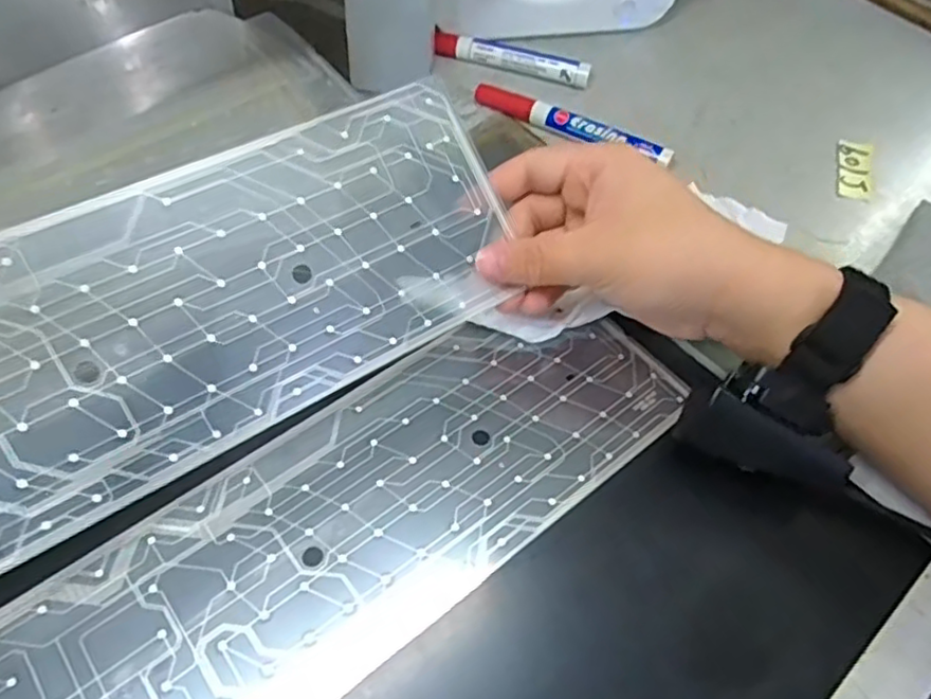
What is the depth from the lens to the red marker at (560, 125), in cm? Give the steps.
Opposite edges: (474, 91), (671, 161)
Physical size across the line of sight ≈ 13.8 cm
Size in the image = √((671 - 474)² + (161 - 91)²) = 209 px
Focal length ≈ 700 px
Distance = focal length × physical size / size in the image = 700 × 13.8 / 209 = 46.2 cm
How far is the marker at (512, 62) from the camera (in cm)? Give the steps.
Opposite edges: (433, 40), (589, 77)
Physical size across the line of sight ≈ 11.5 cm
Size in the image = √((589 - 433)² + (77 - 40)²) = 160 px
Distance = focal length × physical size / size in the image = 700 × 11.5 / 160 = 50.3 cm
